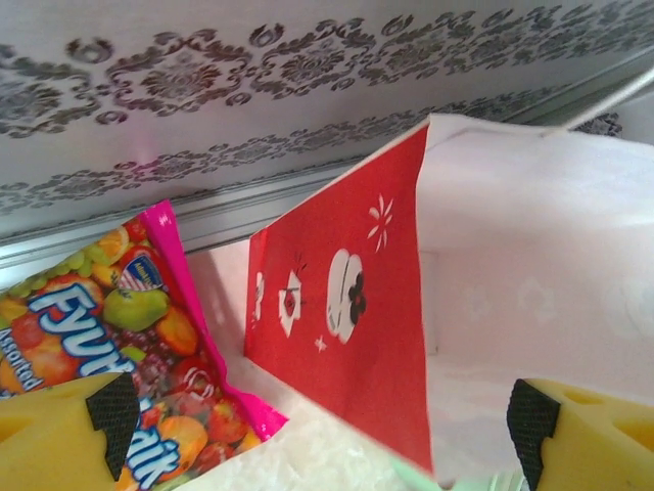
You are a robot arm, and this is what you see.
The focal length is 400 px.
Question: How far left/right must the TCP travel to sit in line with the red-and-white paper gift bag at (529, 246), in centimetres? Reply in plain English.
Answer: Something like 16.5 centimeters right.

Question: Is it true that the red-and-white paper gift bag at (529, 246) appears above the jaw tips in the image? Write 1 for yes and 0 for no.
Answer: 1.

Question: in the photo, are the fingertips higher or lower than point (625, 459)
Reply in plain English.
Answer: The fingertips are higher in the photo.

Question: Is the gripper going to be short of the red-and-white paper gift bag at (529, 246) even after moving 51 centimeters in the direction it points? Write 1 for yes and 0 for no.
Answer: 0

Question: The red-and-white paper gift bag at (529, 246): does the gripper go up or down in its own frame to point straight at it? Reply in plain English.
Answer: You'd move down.

